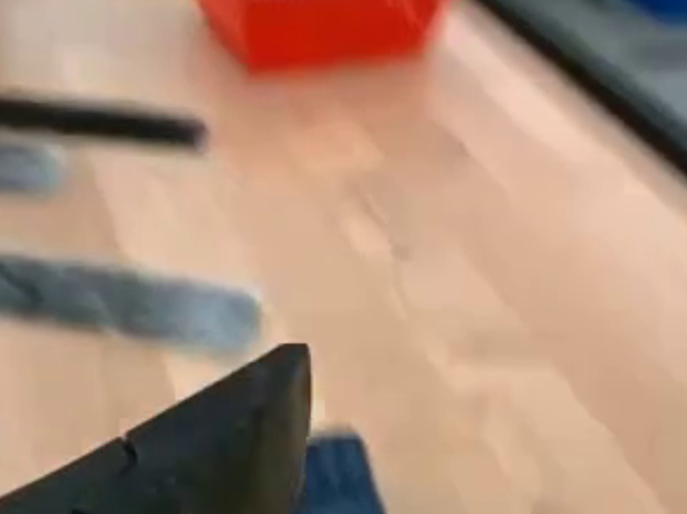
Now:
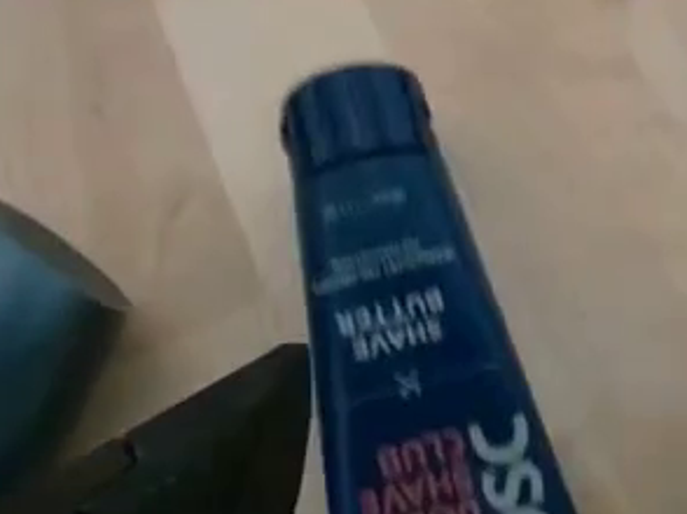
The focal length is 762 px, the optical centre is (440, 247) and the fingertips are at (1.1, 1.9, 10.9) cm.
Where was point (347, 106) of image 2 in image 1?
[331, 458]
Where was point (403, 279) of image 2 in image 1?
out of view
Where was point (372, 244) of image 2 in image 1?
out of view
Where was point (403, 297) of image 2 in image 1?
out of view
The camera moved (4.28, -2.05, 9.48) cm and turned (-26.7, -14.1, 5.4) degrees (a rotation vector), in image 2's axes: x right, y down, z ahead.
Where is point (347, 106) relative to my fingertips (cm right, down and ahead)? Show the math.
Same point in image 1: (331, 458)
Lens distortion: small
With the camera's turn undone = (331, 458) rotated by (26.7, 14.1, -5.4) degrees = (526, 95)
Shift in x = 526 - 347 = 179 px
Pixels from centre = 526 - 440 = 86 px
Depth = (focal length * move right - pixels from centre * move ahead) / shift = (762 * 4.28 - 86 * 9.48) / 179 = (3261.36 - 815.28) / 179 = 2446.08 / 179 = 13.7 cm
Right of the camera = (x - centre x) * depth / focal length = (347 - 440) * 13.7 / 762 = -1.7 cm
Down from the camera = (y - centre y) * depth / focal length = (106 - 247) * 13.7 / 762 = -2.5 cm
From the fingertips = (right, down, depth) - fingertips = (-1.7, -2.5, 13.7) - (1.1, 1.9, 10.9) = (-2.8, -4.4, 2.8) cm
Between the fingers? no
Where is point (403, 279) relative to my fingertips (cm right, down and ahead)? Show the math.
Same point in image 1: out of view, so can't triangulate
Estimated depth ~ 13.2 cm
Right of the camera = (x - centre x) * depth / focal length = (403 - 440) * 13.2 / 762 = -0.6 cm
Down from the camera = (y - centre y) * depth / focal length = (279 - 247) * 13.2 / 762 = 0.6 cm
From the fingertips = (right, down, depth) - fingertips = (-0.6, 0.6, 13.2) - (1.1, 1.9, 10.9) = (-1.7, -1.3, 2.3) cm
Between the fingers? no
